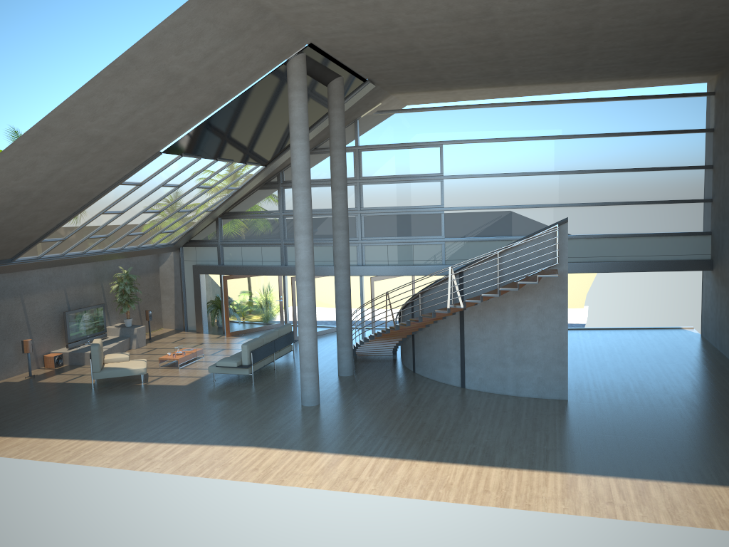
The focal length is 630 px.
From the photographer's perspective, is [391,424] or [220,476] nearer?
[220,476]

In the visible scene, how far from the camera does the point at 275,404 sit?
42.4 ft

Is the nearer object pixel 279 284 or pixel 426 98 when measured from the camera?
pixel 426 98

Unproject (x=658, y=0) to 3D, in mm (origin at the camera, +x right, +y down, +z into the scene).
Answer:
(4749, -4404, 10185)

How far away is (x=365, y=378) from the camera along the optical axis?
48.3 ft

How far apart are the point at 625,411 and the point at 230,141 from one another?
10.1 meters

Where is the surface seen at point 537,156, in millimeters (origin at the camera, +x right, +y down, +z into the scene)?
(4779, -3242, 17477)

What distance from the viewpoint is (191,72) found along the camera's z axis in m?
10.7

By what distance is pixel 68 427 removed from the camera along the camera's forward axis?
11937 millimetres

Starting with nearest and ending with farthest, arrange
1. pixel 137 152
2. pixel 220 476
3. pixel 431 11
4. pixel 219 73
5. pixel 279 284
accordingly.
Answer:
pixel 220 476 → pixel 431 11 → pixel 219 73 → pixel 137 152 → pixel 279 284

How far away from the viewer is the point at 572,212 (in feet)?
57.6

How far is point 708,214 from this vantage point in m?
17.2

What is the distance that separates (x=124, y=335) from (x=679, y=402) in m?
14.9

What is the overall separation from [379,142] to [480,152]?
2884mm

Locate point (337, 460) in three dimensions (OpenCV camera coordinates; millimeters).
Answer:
(-432, 2947, 9955)

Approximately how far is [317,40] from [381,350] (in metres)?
7.85

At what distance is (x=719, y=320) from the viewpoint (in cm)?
1634

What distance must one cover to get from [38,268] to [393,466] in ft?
35.6

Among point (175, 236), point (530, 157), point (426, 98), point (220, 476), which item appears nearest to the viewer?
point (220, 476)

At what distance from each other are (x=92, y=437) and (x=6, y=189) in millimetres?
4666

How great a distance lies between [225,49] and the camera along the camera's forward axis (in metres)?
10.5

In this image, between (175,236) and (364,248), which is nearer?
(364,248)

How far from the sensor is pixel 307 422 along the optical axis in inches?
465
